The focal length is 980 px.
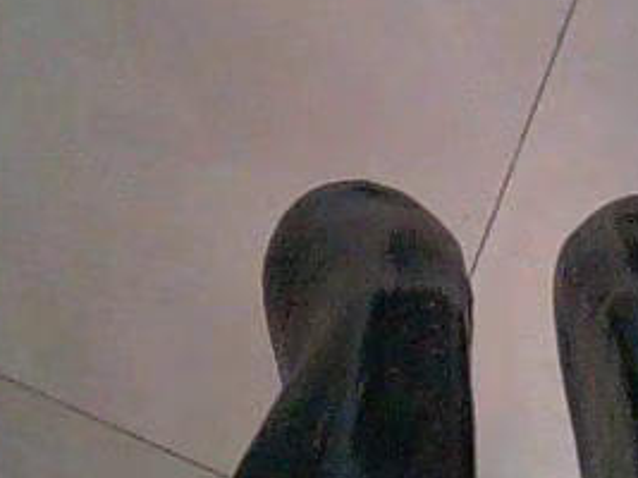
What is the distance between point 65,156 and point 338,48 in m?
0.23

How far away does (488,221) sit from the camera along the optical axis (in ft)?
2.08

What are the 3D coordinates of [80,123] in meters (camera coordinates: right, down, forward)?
(-0.171, -0.085, 0.726)

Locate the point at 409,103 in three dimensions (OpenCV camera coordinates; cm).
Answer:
(6.1, -9.0, 63.7)

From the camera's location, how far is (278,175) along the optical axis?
68.0 cm

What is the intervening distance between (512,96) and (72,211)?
338 mm

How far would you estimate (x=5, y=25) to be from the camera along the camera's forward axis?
731mm

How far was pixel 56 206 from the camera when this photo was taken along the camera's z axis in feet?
2.45

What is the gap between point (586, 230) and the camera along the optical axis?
0.323ft

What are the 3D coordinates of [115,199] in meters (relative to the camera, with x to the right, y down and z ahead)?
(-0.145, -0.030, 0.728)

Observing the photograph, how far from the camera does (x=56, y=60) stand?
0.72 m

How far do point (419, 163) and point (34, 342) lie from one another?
13.22 inches

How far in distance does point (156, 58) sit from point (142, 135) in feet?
0.18

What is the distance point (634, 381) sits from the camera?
68 mm

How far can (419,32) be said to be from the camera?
2.055 ft

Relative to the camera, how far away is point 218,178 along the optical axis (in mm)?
696
